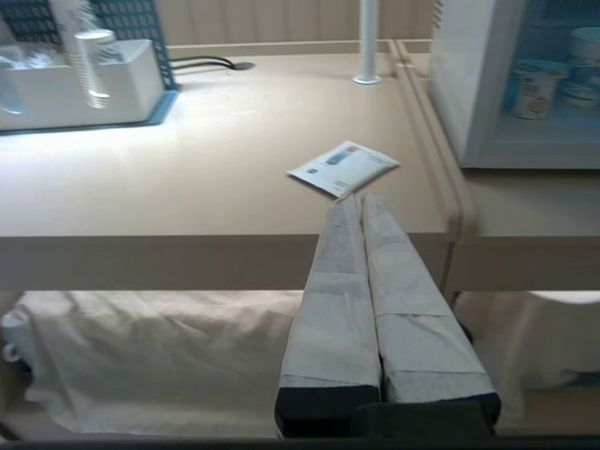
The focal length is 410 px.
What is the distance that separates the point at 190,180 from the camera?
22.41 inches

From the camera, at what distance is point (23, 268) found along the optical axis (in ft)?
1.75

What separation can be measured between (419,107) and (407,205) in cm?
24.6

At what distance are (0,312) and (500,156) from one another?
95.1 centimetres

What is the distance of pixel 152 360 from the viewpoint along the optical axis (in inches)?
32.41

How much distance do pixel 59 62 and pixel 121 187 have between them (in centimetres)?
28.6

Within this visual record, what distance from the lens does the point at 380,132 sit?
2.109ft

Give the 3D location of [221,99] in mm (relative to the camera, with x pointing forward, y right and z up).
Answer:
(799, -151, 242)

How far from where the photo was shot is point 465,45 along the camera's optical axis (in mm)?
503

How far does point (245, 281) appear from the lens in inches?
20.51

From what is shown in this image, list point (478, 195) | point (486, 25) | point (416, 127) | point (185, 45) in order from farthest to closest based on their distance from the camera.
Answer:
point (185, 45), point (416, 127), point (478, 195), point (486, 25)

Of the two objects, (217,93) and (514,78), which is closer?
(514,78)

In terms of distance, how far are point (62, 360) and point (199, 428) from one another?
310 millimetres

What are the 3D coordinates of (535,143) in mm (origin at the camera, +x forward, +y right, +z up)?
(492, 295, 102)

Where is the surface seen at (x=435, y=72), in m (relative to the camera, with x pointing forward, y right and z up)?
(0.696, 0.235, 0.265)

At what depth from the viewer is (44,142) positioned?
69.8 centimetres

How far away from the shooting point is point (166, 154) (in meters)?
0.64

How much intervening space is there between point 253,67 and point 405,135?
0.47m

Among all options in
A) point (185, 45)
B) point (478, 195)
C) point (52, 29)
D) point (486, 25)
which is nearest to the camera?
point (486, 25)

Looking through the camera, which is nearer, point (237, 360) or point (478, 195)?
point (478, 195)

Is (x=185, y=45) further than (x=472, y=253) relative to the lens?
Yes

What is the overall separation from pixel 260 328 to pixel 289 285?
0.28m

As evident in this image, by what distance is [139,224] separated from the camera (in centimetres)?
49.9
